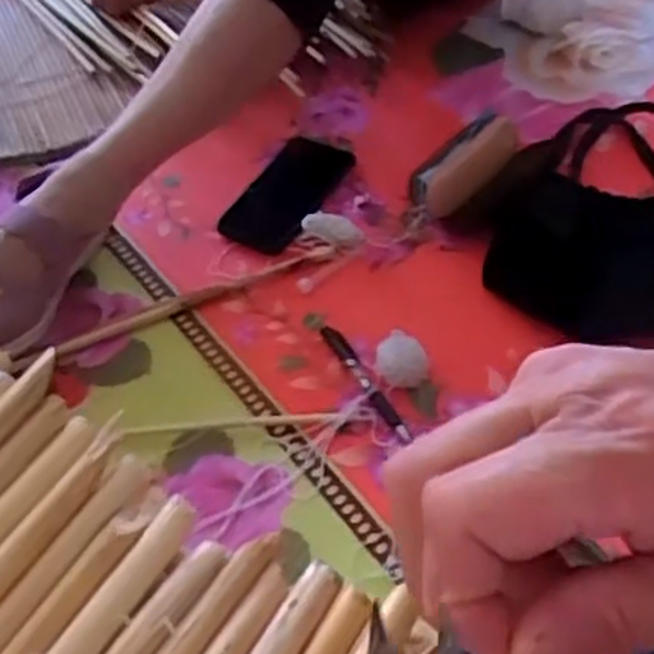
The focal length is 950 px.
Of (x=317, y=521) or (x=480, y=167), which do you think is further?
(x=480, y=167)

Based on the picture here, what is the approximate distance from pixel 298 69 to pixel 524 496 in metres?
0.900

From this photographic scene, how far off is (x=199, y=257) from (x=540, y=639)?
0.748 meters

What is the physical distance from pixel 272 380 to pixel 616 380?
0.637 meters

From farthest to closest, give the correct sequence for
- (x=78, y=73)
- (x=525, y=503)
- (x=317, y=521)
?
(x=78, y=73) > (x=317, y=521) > (x=525, y=503)

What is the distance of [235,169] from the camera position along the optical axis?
1008 millimetres

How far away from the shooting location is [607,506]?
0.199 meters

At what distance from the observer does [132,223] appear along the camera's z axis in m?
0.946

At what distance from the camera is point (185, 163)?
98.4cm

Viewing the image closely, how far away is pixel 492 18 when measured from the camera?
1.113m

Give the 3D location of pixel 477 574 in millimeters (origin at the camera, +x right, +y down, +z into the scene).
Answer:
(32, 52, 205)

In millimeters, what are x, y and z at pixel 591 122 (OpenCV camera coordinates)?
(288, -223, 1008)

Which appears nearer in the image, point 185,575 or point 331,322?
point 185,575

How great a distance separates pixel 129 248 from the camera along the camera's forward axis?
0.934 metres

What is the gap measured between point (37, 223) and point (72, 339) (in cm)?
10.9

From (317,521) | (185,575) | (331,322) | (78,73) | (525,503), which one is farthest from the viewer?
(78,73)

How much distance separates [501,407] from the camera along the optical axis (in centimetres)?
22.0

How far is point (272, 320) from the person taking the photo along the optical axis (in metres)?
0.875

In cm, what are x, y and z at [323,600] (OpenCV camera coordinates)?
(-0.1, 6.9, 24.8)

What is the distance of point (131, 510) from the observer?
0.852 feet

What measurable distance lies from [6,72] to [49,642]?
960 millimetres

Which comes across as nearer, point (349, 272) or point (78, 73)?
point (349, 272)

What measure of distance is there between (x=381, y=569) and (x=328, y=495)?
0.073 meters
